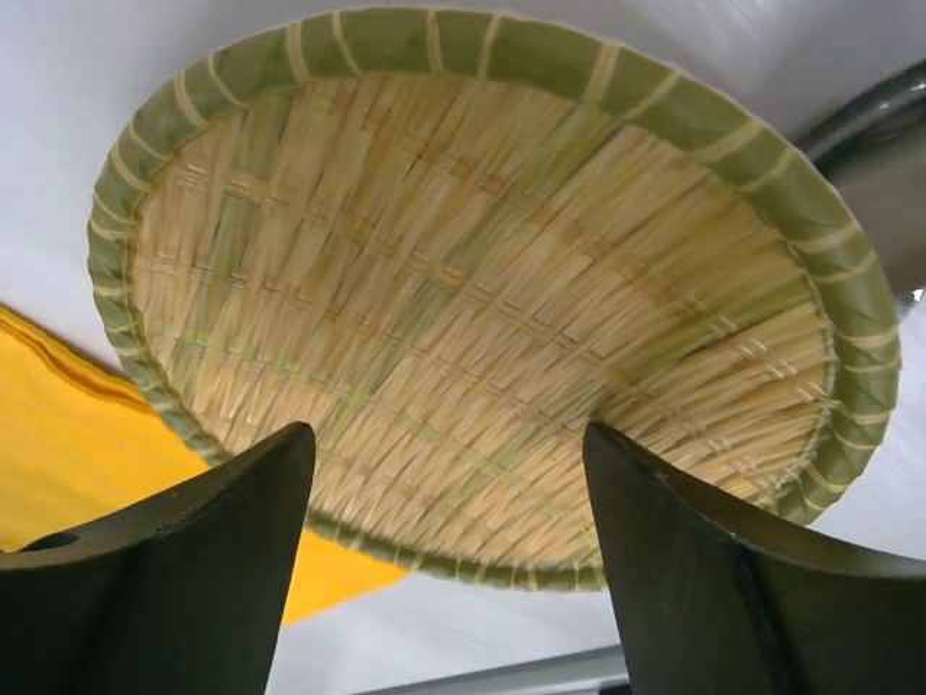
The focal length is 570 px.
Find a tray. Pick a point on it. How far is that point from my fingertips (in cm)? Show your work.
Where the fingertips would meet: pixel (448, 429), depth: about 14.9 cm
Tray: pixel (494, 290), depth: about 12.0 cm
Forward = object depth - fingertip depth = 12.0 - 14.9 = -2.9 cm
Right of the fingertips: about 1.0 cm
Down from the fingertips: about -3.3 cm
Distance = sqrt(forward^2 + right^2 + down^2) = sqrt((-2.9)^2 + 1.0^2 + (-3.3)^2) = 4.5 cm
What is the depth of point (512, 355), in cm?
13.2
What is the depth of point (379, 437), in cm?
15.9
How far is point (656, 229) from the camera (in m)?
0.10
